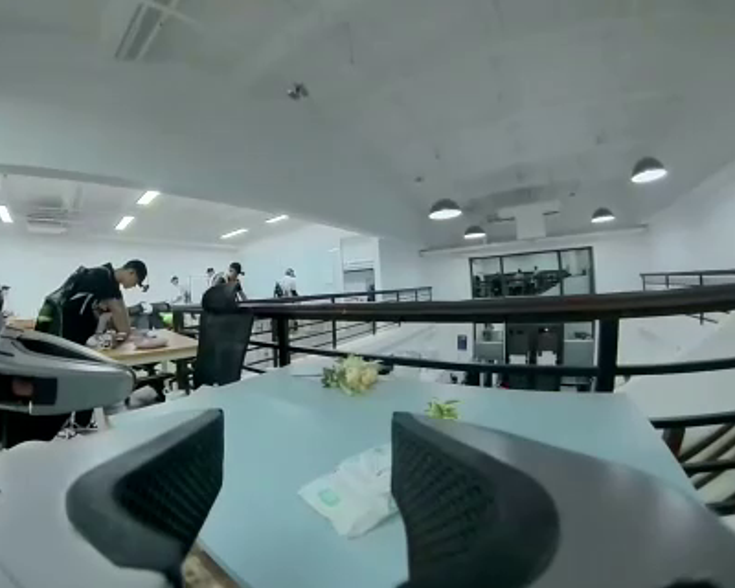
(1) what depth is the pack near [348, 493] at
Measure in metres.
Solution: 0.349m.
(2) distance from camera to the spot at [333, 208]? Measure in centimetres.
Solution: 416.9cm.
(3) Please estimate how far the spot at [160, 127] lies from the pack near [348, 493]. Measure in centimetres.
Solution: 314.7cm.
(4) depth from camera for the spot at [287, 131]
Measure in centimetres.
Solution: 314.3cm.
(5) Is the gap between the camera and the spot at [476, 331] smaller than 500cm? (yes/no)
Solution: No.
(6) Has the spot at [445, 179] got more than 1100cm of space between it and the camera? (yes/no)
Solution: No.
